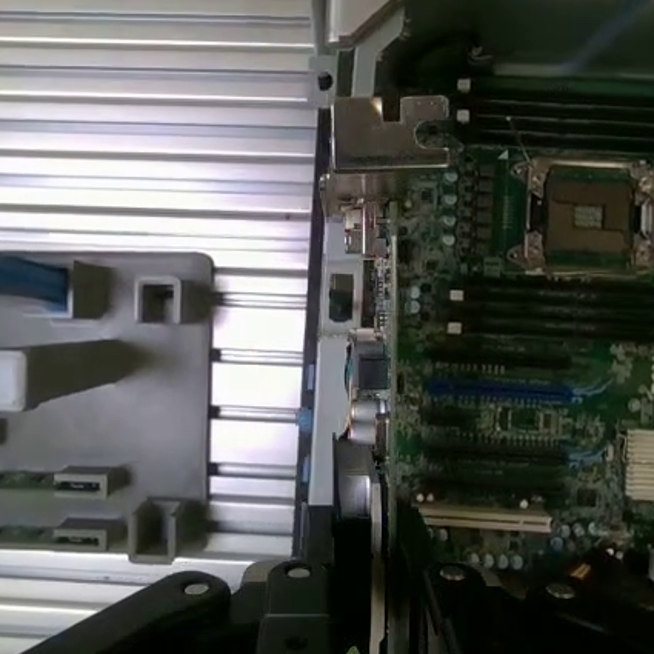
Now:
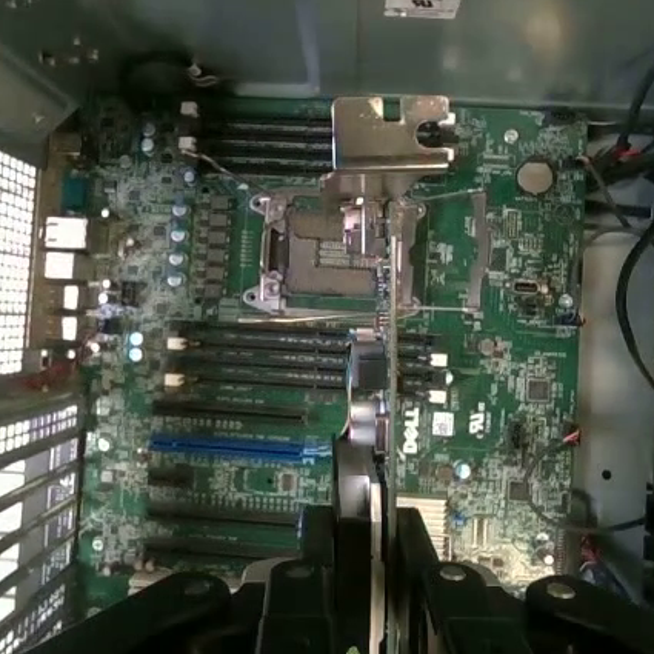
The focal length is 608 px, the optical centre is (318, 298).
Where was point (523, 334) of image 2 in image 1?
out of view
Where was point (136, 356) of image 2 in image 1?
[413, 308]
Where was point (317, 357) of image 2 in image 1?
[573, 309]
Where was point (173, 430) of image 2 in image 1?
[442, 375]
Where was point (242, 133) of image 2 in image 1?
[503, 108]
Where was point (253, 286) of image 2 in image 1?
[515, 246]
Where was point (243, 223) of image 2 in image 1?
[505, 189]
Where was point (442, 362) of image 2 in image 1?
out of view
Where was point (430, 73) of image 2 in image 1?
out of view
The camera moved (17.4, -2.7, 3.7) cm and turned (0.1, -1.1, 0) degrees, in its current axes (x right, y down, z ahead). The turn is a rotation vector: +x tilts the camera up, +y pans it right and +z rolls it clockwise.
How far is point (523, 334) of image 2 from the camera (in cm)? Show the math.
Same point in image 1: out of view, so can't triangulate
Depth ~ 34.7 cm
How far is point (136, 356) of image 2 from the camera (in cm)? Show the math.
Same point in image 1: (413, 308)
Lens distortion: small
Without the rotation = (413, 308) rotated by (-0.1, 1.1, 0) degrees = (425, 309)
Shift in x = 425 - 136 = 289 px
Pixels from centre = 425 - 318 = 107 px
Depth = (focal length * move right - pixels from centre * move ahead) / shift = (608 * 17.4 - 107 * 3.7) / 289 = (10579.2 - 395.9) / 289 = 10183.3 / 289 = 35.2 cm
